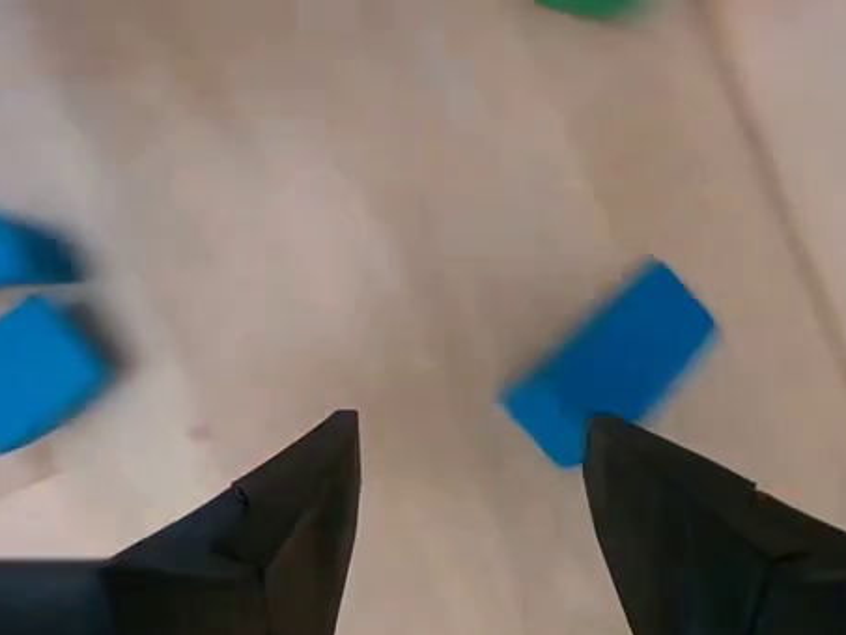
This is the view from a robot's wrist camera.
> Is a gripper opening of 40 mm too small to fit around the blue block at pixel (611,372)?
No.
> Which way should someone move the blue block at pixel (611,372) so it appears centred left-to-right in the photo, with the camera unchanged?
Left.
